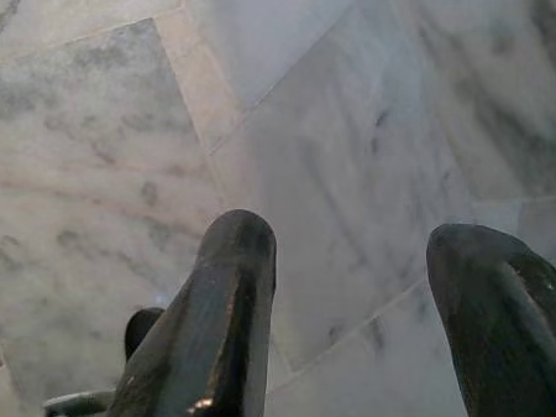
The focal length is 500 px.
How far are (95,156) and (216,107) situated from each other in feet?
0.532

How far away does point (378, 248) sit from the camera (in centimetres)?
64.4

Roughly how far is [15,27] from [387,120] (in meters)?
0.487

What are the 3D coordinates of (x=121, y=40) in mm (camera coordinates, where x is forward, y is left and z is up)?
(632, 198, 213)

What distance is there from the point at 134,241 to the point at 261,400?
568mm

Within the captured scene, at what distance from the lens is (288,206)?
2.080 feet

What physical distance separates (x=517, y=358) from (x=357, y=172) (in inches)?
23.30

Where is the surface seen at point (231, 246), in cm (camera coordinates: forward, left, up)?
(8.0, 0.7, -0.6)

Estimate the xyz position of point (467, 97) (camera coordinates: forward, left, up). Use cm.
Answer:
(68.1, -26.1, 15.3)

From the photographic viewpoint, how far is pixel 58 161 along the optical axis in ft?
2.015

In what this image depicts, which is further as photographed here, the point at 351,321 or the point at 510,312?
the point at 351,321

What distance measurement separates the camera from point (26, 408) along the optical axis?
23.10 inches

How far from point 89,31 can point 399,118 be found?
0.414 metres

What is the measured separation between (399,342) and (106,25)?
55.0 centimetres

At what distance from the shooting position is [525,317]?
6.5 centimetres

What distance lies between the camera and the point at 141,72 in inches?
24.82

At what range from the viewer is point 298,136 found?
642 millimetres

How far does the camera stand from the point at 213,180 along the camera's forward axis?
2.056ft

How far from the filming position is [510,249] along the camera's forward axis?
0.258 feet

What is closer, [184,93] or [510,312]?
[510,312]
